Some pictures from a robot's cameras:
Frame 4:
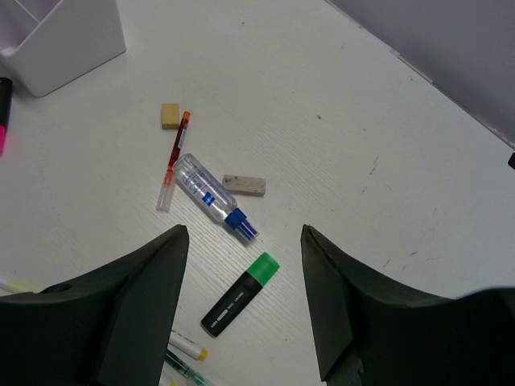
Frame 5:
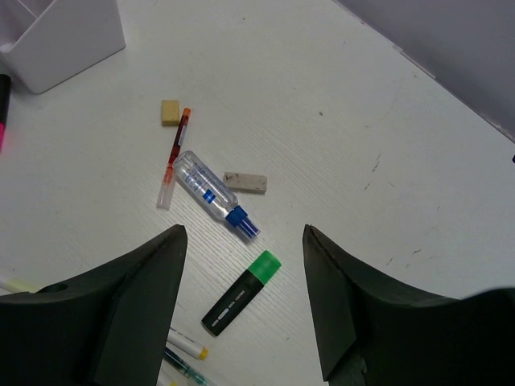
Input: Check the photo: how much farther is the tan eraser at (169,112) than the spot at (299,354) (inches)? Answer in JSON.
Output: {"answer_in": 2.7}
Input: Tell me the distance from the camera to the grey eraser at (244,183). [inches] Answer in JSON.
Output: {"answer_in": 15.5}
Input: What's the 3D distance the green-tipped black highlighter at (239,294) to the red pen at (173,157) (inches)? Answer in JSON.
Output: {"answer_in": 7.3}
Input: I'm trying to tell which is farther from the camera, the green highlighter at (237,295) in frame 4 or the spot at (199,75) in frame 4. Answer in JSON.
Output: {"answer": "spot at (199,75) in frame 4"}
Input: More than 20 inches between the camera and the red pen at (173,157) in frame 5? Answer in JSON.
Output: {"answer": false}
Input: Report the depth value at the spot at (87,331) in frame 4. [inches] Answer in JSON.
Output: {"answer_in": 2.5}
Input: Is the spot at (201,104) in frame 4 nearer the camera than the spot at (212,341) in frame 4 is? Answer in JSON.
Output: {"answer": false}
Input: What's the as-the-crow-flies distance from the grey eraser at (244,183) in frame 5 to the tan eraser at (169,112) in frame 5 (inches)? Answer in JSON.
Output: {"answer_in": 5.4}
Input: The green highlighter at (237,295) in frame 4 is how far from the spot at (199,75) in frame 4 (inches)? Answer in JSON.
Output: {"answer_in": 12.4}
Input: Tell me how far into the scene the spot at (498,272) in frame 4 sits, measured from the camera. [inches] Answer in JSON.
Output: {"answer_in": 17.0}
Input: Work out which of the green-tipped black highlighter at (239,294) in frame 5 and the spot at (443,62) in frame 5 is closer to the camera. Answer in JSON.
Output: {"answer": "green-tipped black highlighter at (239,294) in frame 5"}
